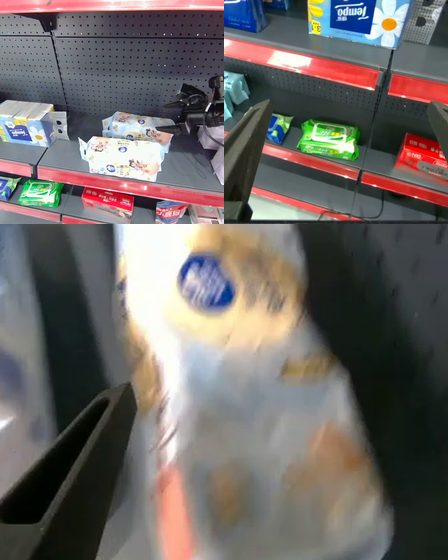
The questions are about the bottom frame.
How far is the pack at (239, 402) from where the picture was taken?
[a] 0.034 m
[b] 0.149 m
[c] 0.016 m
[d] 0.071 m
[b]

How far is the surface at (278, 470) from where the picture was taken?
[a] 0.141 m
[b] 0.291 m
[a]

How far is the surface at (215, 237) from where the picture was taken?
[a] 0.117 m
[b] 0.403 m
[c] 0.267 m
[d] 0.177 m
[d]

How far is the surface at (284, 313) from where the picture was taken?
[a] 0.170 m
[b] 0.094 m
[a]

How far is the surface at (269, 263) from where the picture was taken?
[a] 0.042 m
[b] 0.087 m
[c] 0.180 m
[c]

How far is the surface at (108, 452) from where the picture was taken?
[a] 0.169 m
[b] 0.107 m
[b]

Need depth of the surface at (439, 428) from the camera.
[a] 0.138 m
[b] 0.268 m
[b]

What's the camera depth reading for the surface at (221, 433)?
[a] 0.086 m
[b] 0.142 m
[b]

